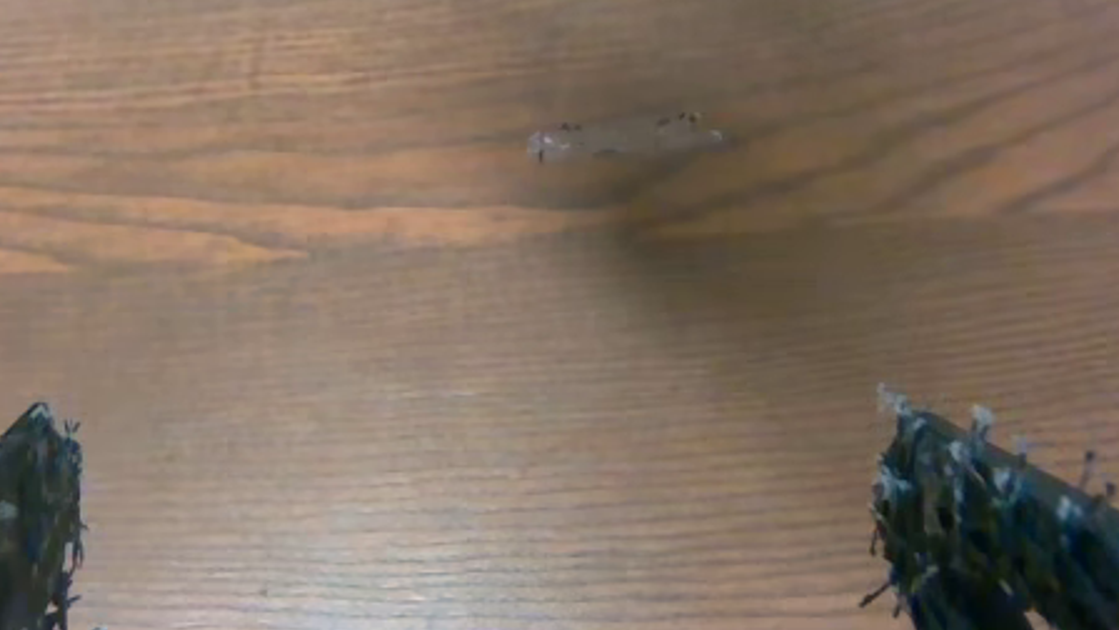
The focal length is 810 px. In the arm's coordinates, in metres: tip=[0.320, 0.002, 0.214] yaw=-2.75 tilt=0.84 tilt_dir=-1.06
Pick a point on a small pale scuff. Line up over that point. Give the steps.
Small pale scuff: pixel (625, 141)
Spot straight below the gripper: (534, 531)
Offset right in the picture ~ 0.044 m
Offset up in the picture ~ 0.156 m
Picture right, in the arm's axes = (cos(yaw), sin(yaw)) = (cos(-2.75), sin(-2.75)) = (-0.924, -0.382)
Picture up, in the arm's axes = (-sin(yaw), cos(yaw)) = (0.382, -0.924)
Move = offset right * picture right + offset up * picture up = 0.044 * (-0.924, -0.382) + 0.156 * (0.382, -0.924) = (0.019, -0.161) m
New position = tip + move = (0.320, 0.002) + (0.019, -0.161) = (0.339, -0.159) m
Distance to move = sqrt(0.019**2 + (-0.161)**2) = 0.162 m
Already lined up (within 0.02 m)? 0.162 >= 0.02, so no
